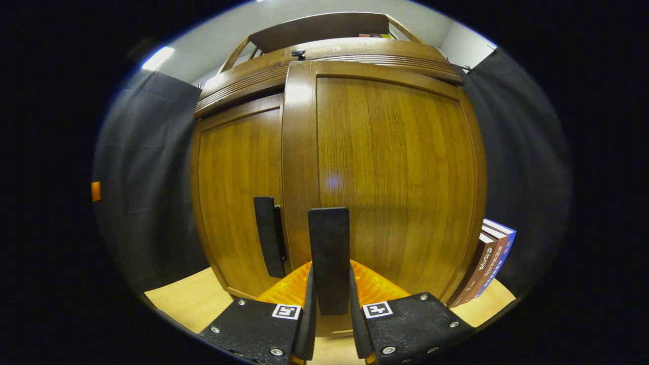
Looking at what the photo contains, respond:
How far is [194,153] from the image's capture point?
0.259 metres

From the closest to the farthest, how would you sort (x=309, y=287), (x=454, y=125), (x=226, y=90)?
(x=309, y=287), (x=454, y=125), (x=226, y=90)

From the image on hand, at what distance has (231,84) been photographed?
0.239m

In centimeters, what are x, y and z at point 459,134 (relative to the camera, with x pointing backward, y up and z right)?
(-18.4, 9.6, 21.7)

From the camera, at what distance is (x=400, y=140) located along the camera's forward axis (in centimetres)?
19.2

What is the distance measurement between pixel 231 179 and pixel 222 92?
224 mm

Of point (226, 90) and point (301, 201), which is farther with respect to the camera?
point (226, 90)

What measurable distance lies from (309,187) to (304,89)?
153 mm

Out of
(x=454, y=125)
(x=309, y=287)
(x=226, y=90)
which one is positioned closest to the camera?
(x=309, y=287)

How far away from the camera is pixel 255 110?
24.0cm

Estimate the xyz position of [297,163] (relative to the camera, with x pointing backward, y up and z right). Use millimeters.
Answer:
(-191, 31, -34)

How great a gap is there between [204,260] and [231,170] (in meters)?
1.033

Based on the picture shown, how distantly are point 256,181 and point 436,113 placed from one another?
317 millimetres

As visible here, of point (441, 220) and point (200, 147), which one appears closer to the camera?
point (441, 220)

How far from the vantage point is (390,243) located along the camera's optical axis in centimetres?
20.1

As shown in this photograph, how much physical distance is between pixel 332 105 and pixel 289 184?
0.431 ft

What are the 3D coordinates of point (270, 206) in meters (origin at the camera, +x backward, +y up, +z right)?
(-0.218, -0.032, -0.078)

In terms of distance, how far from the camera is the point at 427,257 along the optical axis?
0.651 ft

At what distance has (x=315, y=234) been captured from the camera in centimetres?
12.4

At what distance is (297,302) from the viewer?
7.5cm

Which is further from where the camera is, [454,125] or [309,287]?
[454,125]

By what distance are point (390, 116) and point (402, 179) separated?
9.9 centimetres

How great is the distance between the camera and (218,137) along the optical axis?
0.258 meters
